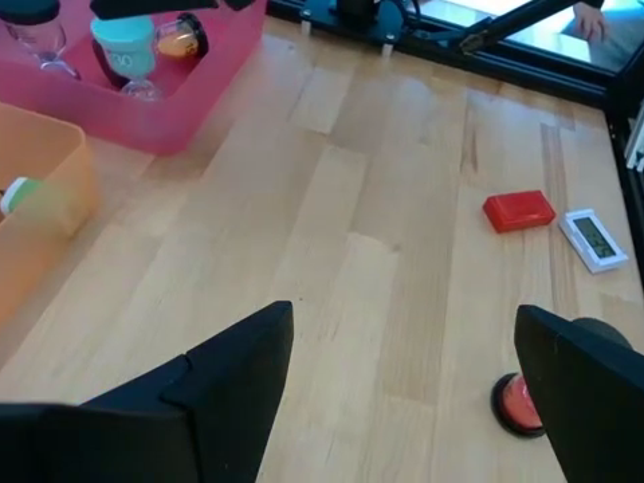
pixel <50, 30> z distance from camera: 36.5 cm
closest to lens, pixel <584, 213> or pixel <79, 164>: pixel <79, 164>
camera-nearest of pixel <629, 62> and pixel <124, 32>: pixel <124, 32>
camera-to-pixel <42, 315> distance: 31.4 cm
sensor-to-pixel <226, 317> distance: 32.6 cm
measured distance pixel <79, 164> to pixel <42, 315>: 10.8 cm
